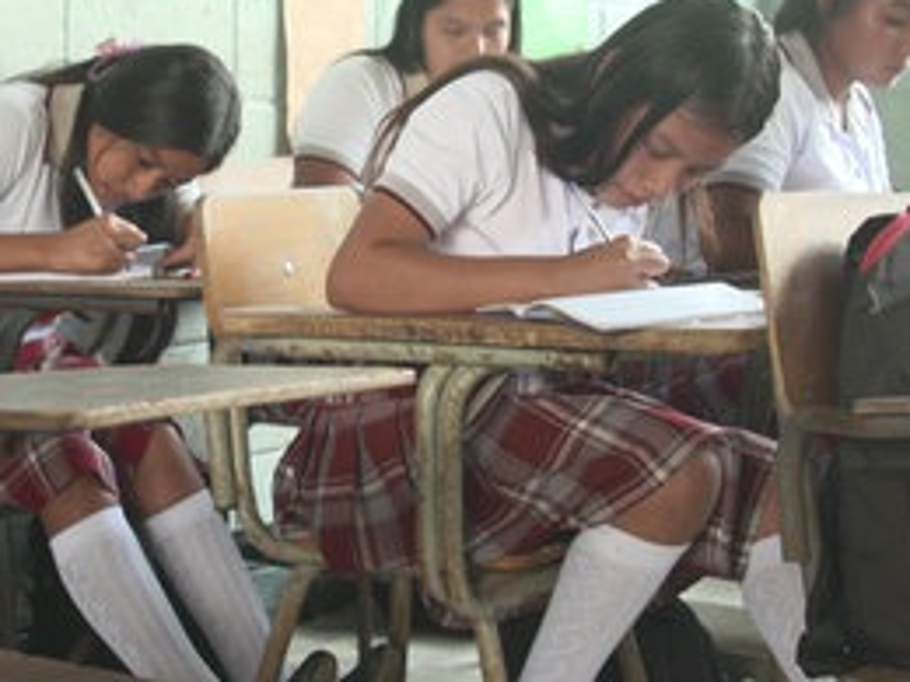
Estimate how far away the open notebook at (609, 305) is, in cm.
198.6
